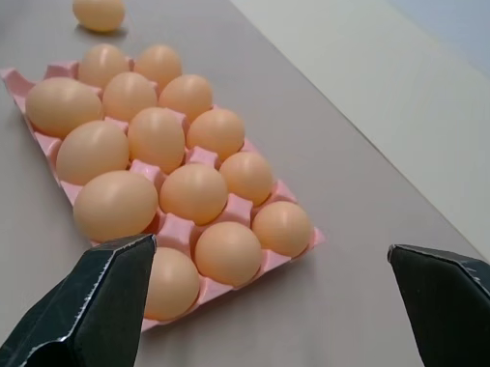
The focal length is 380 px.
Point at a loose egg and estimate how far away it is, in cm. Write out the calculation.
Position in the image: (99, 11)
Edges: (75, 15), (124, 15)
Size in the image = 124 - 75 = 49 px
Real size: about 4.9 cm
Depth = focal length * real size / size in the image = 380 * 4.9 / 49 = 38.0 cm
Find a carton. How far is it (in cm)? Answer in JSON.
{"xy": [11, 75], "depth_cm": 27.6}
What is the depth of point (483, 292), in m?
0.067
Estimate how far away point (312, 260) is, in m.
0.276
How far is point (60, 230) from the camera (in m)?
0.243
